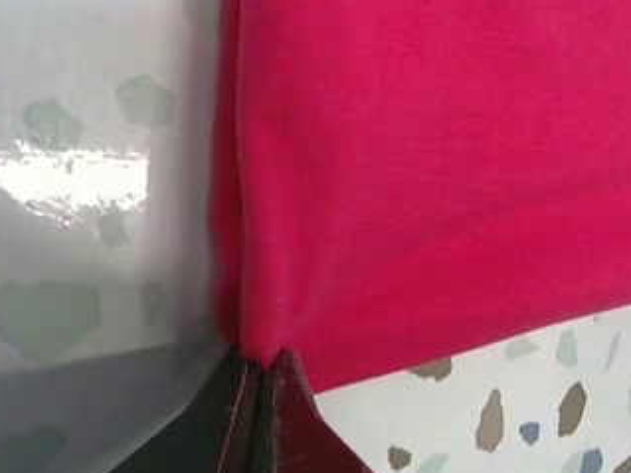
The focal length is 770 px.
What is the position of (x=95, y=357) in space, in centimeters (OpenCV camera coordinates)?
(-3.9, 2.1, 13.5)

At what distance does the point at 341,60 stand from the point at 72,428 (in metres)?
0.08

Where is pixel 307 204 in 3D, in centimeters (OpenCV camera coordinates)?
(-0.1, -0.6, 14.1)

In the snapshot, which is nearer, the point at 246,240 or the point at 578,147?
the point at 246,240

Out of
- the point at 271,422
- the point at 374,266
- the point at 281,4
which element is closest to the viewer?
the point at 271,422

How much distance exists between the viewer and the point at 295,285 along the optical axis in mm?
143

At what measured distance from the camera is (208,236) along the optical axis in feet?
0.47

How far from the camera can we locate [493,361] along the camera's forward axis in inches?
8.27

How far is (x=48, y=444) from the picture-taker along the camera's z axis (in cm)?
13.4

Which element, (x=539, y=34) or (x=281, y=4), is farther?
(x=539, y=34)

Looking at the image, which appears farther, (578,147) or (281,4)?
(578,147)

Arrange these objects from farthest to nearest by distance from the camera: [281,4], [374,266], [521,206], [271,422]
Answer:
[521,206] → [374,266] → [281,4] → [271,422]

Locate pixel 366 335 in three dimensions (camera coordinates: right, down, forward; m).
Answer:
(0.011, 0.021, 0.163)

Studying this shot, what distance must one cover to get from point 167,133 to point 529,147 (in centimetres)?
8.6

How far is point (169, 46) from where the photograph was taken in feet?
0.42

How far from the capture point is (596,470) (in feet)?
0.87

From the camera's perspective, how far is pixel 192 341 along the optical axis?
147 millimetres

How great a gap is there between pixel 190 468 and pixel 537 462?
0.18m

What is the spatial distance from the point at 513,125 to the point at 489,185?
0.01 metres

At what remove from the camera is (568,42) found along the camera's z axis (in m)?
0.17

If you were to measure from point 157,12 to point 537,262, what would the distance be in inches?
4.37

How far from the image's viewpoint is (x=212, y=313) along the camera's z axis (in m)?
0.15

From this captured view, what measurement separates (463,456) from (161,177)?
127mm
